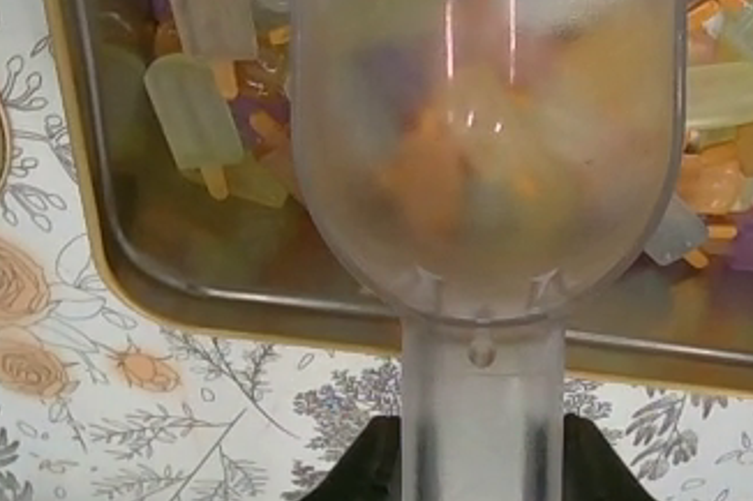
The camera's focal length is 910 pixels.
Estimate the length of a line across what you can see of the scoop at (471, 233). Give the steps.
Physical size ≈ 4.6 cm
Opposite edges: (324, 233), (647, 233)
Size in pixels = 647 − 324 = 323 px
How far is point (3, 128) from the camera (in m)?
0.234
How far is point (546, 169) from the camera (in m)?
0.123
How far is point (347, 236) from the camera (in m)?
0.126
